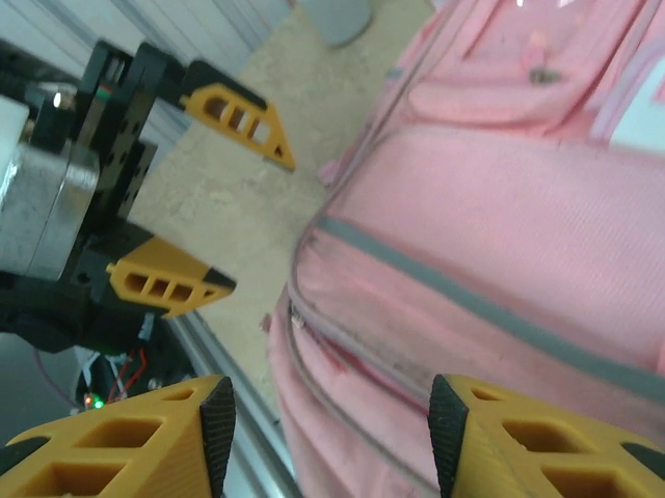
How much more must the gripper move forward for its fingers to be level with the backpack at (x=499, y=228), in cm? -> 12.2cm ahead.
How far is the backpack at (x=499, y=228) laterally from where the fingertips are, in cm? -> 8.3cm to the right, approximately.
